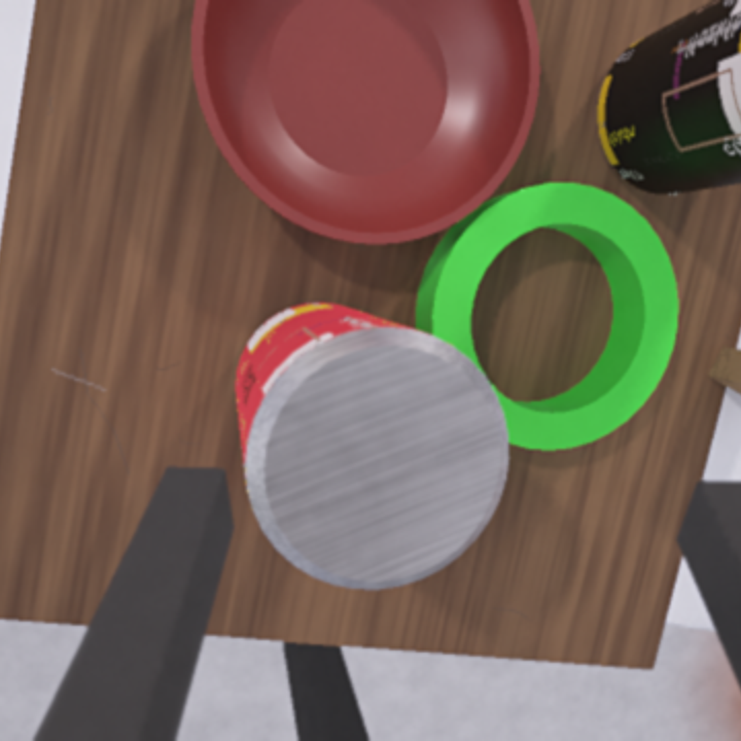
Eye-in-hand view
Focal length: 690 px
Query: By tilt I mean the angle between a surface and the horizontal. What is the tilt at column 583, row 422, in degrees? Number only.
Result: 0
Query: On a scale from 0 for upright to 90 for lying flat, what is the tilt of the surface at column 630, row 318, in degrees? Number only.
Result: 0
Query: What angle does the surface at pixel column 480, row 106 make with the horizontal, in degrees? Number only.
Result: 34
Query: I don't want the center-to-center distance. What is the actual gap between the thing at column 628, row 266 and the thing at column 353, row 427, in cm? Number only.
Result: 1.2
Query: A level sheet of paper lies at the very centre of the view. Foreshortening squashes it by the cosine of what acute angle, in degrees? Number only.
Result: 15
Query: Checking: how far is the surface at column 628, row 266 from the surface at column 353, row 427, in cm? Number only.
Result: 17.2
